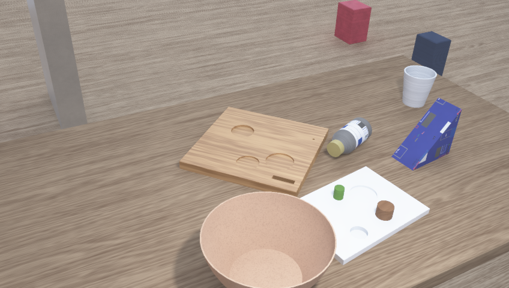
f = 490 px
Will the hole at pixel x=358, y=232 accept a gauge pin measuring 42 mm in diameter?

No

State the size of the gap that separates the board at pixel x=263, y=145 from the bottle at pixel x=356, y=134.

16 mm

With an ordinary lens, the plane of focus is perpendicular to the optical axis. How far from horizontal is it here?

56 deg

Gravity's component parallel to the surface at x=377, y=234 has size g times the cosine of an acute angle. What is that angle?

90 deg

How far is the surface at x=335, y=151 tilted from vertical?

0 deg

